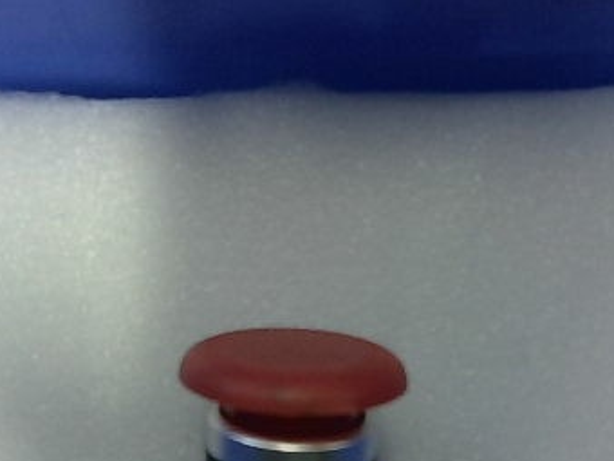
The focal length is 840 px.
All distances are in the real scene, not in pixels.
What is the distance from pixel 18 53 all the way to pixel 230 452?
89mm

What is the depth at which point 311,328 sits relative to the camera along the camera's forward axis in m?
0.18

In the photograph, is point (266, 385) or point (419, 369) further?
point (419, 369)

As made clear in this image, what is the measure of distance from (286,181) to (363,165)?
0.02m

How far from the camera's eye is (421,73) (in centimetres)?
18.1

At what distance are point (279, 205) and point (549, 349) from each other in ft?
0.22

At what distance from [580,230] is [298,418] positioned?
83mm

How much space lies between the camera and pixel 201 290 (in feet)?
0.59

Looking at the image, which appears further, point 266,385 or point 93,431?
point 93,431

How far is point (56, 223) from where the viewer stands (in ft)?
0.58

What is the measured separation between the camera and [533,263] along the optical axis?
0.616 ft

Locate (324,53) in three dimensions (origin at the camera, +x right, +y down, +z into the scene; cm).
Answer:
(0.3, -3.6, 17.3)

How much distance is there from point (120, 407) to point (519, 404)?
0.09m

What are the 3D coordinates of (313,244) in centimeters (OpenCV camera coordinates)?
(0.1, 0.3, 18.3)

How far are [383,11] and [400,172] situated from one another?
3.6 cm

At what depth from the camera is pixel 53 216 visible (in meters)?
0.18

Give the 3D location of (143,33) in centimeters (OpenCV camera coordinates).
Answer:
(-3.2, -3.8, 16.2)

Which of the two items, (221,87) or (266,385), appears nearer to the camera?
(266,385)

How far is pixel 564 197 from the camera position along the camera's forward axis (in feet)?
0.62

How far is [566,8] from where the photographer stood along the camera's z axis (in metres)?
0.17

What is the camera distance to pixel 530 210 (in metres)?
0.19
